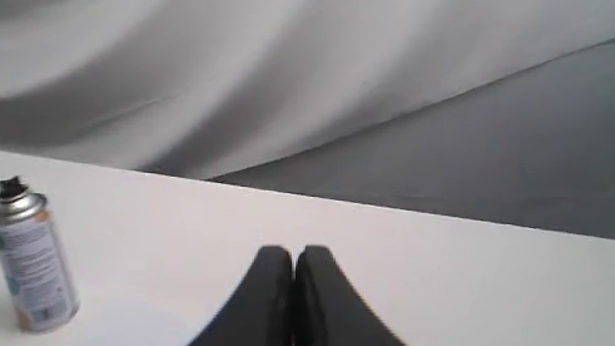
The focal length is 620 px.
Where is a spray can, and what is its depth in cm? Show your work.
Location: (19, 216)
Edges: (7, 180), (54, 328)
Span in pixels = √((54 - 7)² + (328 - 180)²) = 155 px
Actual span ≈ 16.4 cm
Distance from the camera = focal length · actual span / span in pixels = 620 · 16.4 / 155 = 65.6 cm
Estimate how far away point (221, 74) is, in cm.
109.6
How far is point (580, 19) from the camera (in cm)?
82.9
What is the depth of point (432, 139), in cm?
100.1
